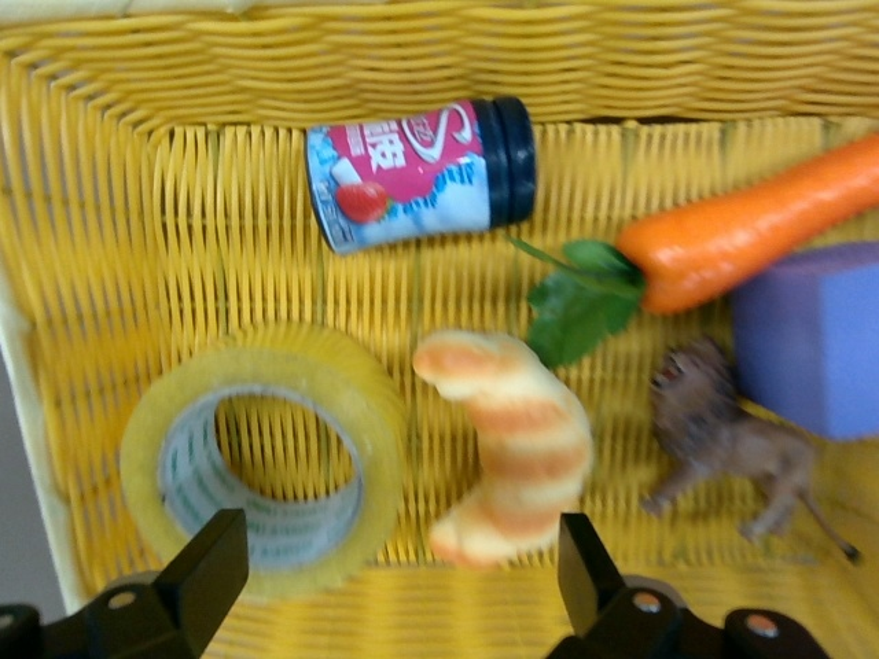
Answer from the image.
Prompt: To drag a selection box from the center of the carrot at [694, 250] to the center of the tape in top-origin pixel coordinates, would the y displacement be positive or negative?
Response: positive

Prompt: Which side should I shove the carrot from, right or left, so it slides out of the frame across the more distant side edge?
Response: right

Prompt: If a spotlight sweeping sideways lit the carrot first and then the tape, which way was it moving, left or right?
Response: left

Prompt: Suppose the gripper grabbed at its current spot and missed the tape; from the camera's view, was the tape to the left or right of the miss?
Response: left

Prompt: Sliding a ruler held flat across the picture from its top edge downward, which of the tape or the carrot does the ruler reach first?
Response: the carrot

